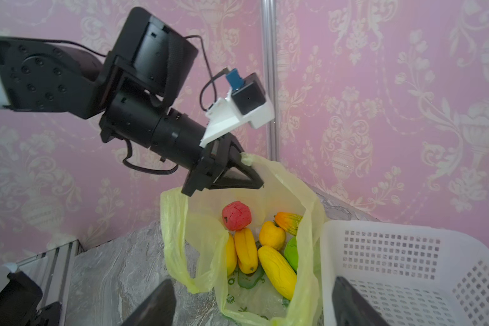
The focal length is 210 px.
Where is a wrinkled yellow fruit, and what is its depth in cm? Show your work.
Pixel: (243, 237)
Endpoints: (242, 229), (250, 273)
Size in pixels = √((250 - 242)² + (273 - 229)²) = 45 px
Actual size ≈ 10.1 cm
Depth = focal length · actual size / size in pixels = 210 · 10.1 / 45 = 47.1 cm
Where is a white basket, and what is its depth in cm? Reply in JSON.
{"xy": [434, 281], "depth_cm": 39.8}
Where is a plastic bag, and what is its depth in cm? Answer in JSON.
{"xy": [284, 320], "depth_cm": 17.2}
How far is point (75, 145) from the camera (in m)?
0.551
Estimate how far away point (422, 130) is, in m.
0.460
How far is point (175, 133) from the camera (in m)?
0.241
